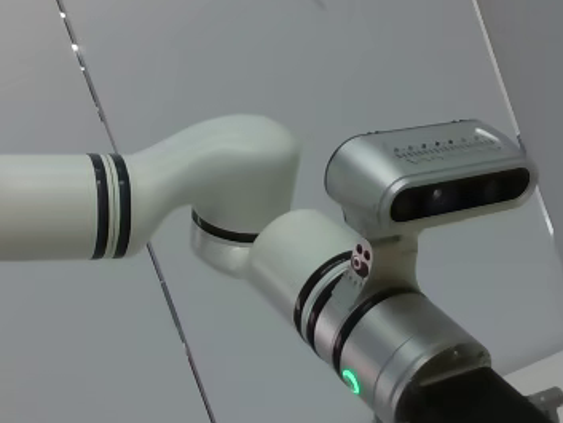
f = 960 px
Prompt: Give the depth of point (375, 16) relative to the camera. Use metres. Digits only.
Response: 0.983

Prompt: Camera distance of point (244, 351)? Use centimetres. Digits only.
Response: 93.6

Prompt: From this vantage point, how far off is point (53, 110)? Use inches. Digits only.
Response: 35.0

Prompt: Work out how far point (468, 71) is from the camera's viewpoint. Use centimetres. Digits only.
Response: 101.1

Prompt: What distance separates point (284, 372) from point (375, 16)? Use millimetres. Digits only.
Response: 370

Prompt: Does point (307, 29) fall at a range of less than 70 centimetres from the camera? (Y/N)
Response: N

